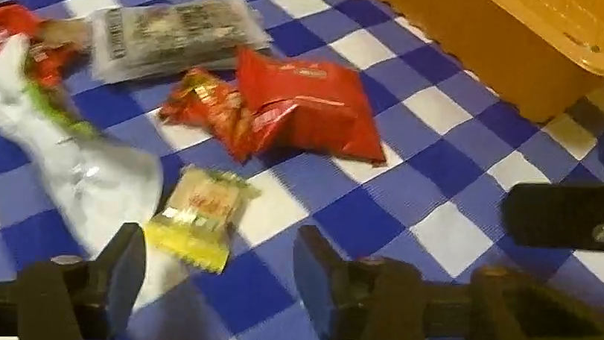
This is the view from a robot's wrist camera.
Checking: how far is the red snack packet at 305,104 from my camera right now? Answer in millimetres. about 222 mm
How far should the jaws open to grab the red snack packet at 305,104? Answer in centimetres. about 3.7 cm
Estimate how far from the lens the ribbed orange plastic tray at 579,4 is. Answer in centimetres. about 35.3 cm
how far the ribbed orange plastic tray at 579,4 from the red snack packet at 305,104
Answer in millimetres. about 280 mm
